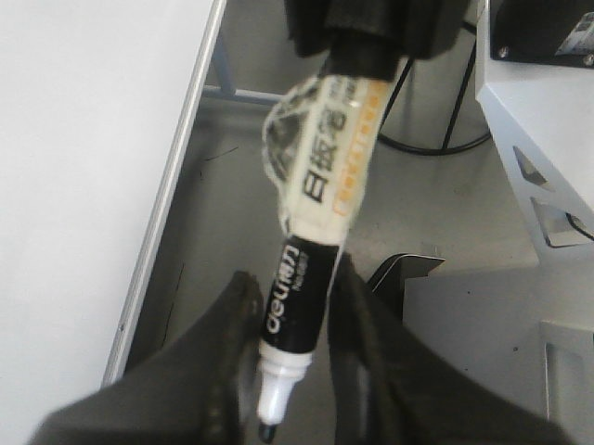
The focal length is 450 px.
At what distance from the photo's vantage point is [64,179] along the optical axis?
1.187 ft

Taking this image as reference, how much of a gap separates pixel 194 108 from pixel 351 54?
411 millimetres

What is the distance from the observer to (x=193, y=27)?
0.493m

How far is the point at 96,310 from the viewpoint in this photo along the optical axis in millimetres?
378

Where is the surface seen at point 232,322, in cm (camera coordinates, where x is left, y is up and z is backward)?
(1.3, -2.4, -9.2)

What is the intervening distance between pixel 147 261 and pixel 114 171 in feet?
0.287

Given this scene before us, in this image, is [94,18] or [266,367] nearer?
[266,367]

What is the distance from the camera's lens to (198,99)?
0.489m

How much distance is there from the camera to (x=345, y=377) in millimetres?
97

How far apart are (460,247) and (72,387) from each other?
917mm

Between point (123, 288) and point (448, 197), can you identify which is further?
point (448, 197)

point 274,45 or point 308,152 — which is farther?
point 274,45

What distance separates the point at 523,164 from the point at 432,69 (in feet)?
2.950

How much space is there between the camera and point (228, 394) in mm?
72

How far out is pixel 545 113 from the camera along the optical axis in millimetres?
388

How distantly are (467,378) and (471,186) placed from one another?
113.6 centimetres

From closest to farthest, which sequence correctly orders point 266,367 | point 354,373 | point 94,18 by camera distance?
1. point 354,373
2. point 266,367
3. point 94,18

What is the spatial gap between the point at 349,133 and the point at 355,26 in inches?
0.85

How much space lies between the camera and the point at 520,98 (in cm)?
38.5

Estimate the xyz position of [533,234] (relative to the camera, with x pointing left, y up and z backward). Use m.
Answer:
(-0.254, -0.035, -0.495)

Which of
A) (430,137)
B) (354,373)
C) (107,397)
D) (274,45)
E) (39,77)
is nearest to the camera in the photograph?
(107,397)

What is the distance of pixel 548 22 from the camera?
0.354 meters

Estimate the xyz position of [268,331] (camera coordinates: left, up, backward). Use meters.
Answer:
(0.007, -0.031, -0.110)
